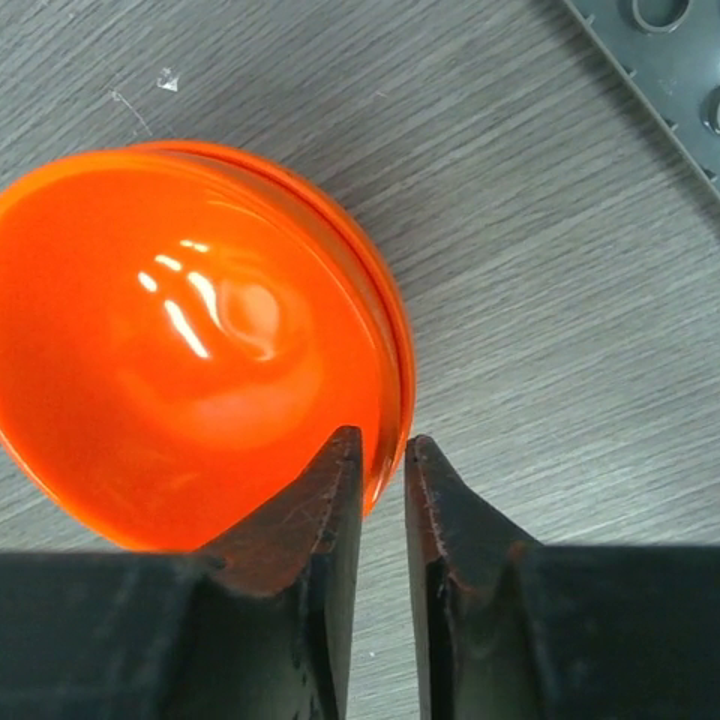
Robot, how far are your fingertips from the orange bowl at (183, 330), in cm? Digits only. 6.5
